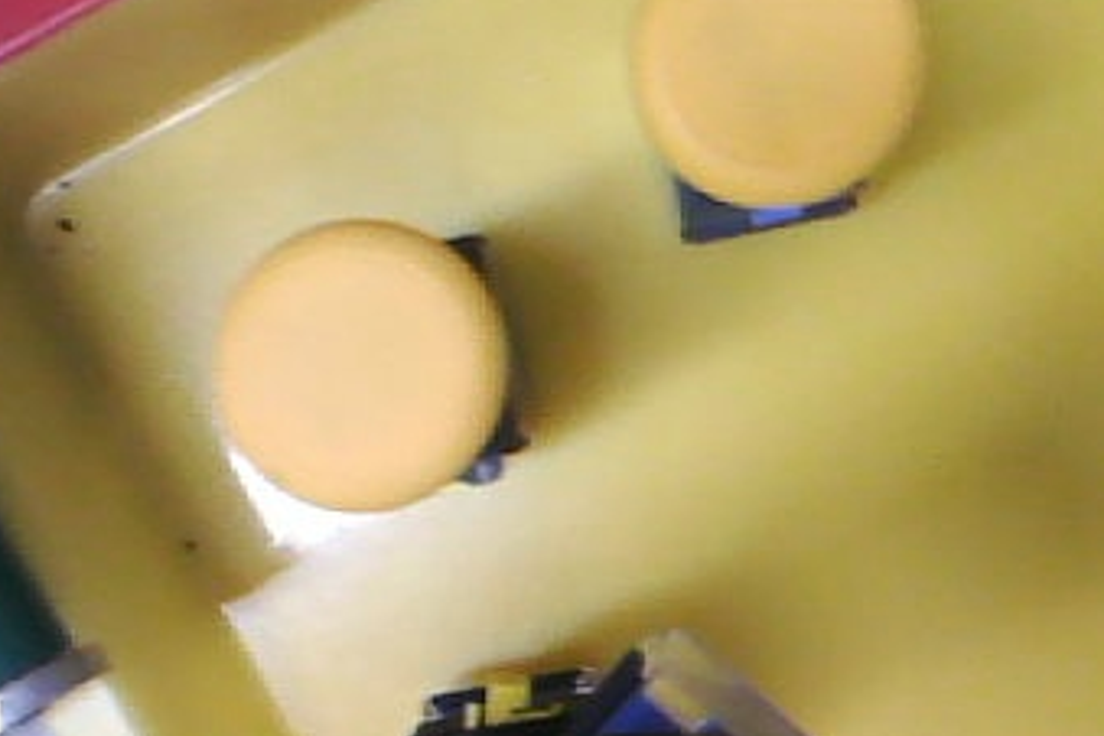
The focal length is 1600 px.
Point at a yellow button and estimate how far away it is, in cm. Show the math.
Location: (776, 34)
Endpoints: (636, 56), (920, 56)
Span in pixels = 920 − 636 = 284 px
Physical span ≈ 3.6 cm
Depth = focal length × physical span ÷ span in pixels = 1600 × 3.6 ÷ 284 = 20.3 cm
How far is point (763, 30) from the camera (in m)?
0.207
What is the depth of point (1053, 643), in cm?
28.5
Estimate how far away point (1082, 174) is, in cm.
28.2
